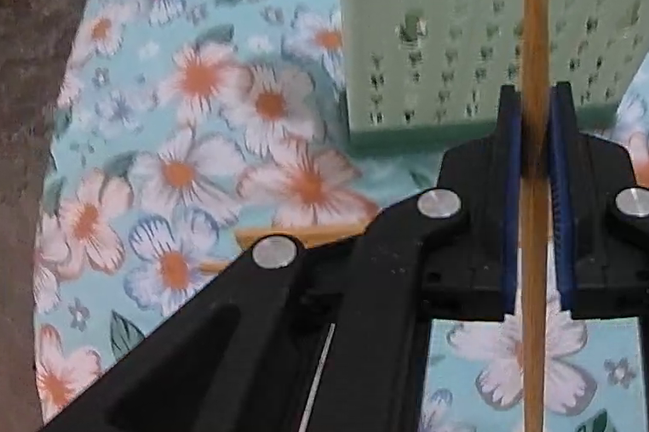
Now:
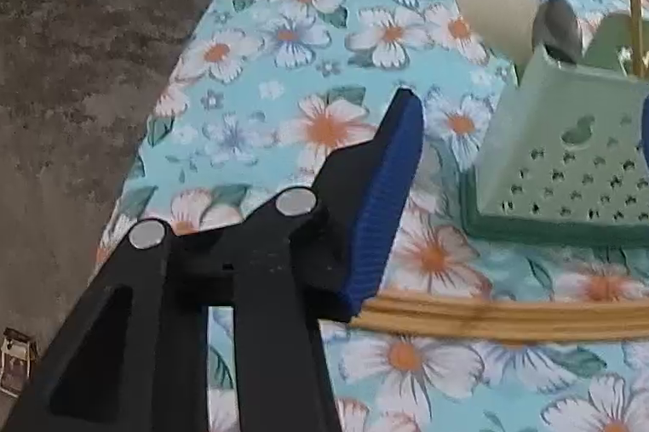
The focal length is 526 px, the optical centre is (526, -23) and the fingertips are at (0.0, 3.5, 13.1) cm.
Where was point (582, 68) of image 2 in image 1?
out of view
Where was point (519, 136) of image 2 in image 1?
[352, 45]
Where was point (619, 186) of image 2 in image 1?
[486, 77]
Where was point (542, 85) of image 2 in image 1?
out of view
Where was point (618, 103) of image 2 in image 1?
out of view
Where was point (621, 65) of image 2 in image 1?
out of view
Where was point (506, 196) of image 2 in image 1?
[370, 109]
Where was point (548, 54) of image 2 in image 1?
out of view
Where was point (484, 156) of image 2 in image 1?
[346, 70]
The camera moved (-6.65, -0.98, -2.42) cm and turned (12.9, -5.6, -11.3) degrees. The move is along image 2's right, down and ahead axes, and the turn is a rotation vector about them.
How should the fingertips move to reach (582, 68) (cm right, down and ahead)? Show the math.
In image 1: out of view, so can't triangulate
Depth ≈ 24.0 cm
Right of the camera = (x - centre x) · depth / focal length = (582 - 526) · 24.0 / 526 = 2.6 cm
Down from the camera = (y - centre y) · depth / focal length = (68 - (-23)) · 24.0 / 526 = 4.2 cm
From the fingertips = (right, down, depth) - fingertips = (2.6, 4.2, 24.0) - (0.0, 3.5, 13.1) = (2.6, 0.7, 10.9) cm
If I closed now, would that point be between the fingertips? no
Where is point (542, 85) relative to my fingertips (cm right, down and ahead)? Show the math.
In image 1: out of view, so can't triangulate
Depth ≈ 24.3 cm
Right of the camera = (x - centre x) · depth / focal length = (542 - 526) · 24.3 / 526 = 0.7 cm
Down from the camera = (y - centre y) · depth / focal length = (85 - (-23)) · 24.3 / 526 = 5.0 cm
From the fingertips = (right, down, depth) - fingertips = (0.7, 5.0, 24.3) - (0.0, 3.5, 13.1) = (0.7, 1.5, 11.2) cm
If I closed now, would that point be between the fingertips? no
